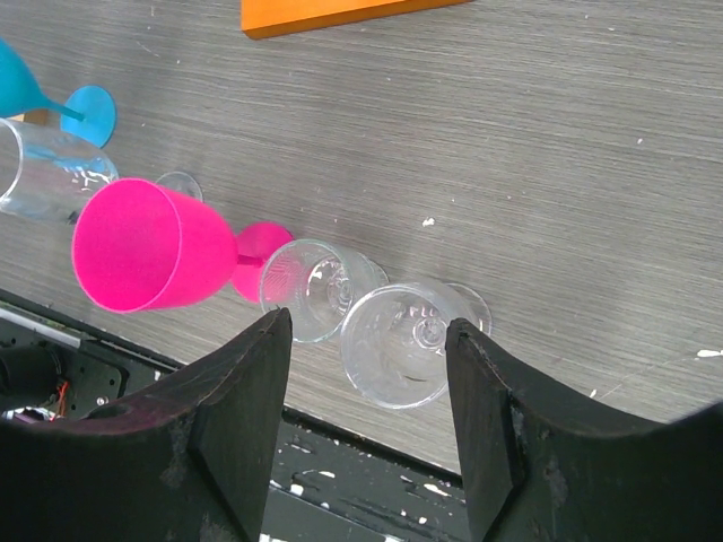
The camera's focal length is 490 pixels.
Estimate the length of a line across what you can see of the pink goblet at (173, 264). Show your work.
True size ≈ 7.2 cm
Endpoints: (158, 309), (195, 199)
Size in the image = √((195 − 158)² + (309 − 199)²) = 116 px
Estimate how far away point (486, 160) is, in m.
0.399
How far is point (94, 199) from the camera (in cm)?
30.6
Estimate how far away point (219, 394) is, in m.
0.085
